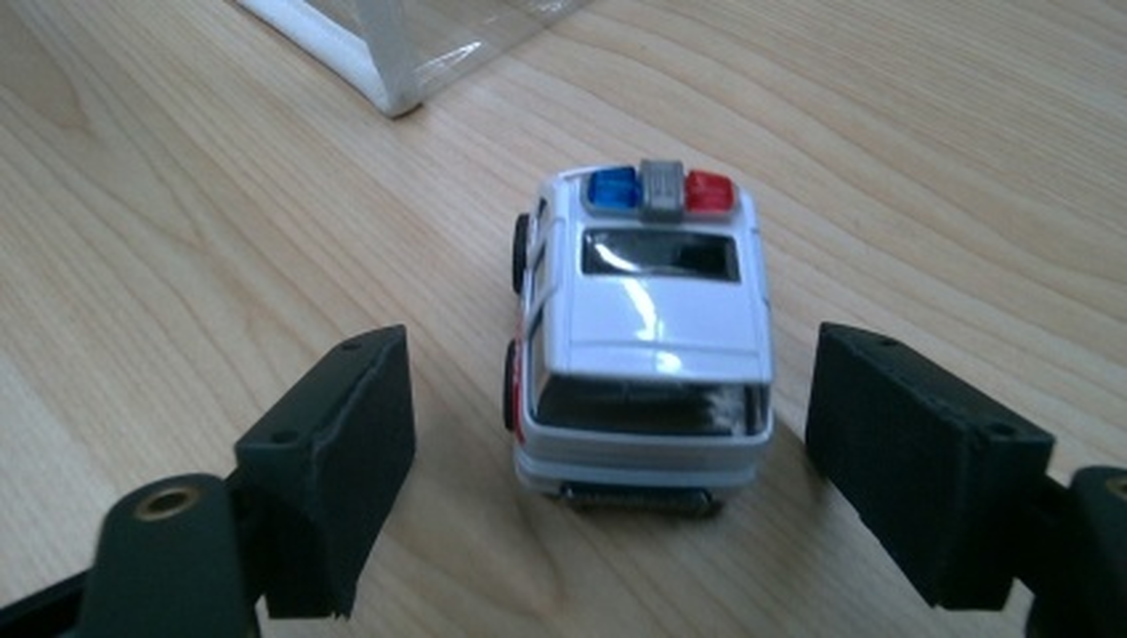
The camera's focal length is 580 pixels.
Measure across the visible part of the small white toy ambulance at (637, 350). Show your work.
Actual size: about 5.2 cm
Edge pixels: (637, 168), (637, 503)
Size in the image = 503 - 168 = 335 px
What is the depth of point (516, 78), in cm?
15.3
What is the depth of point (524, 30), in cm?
16.2
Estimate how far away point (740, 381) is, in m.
0.078
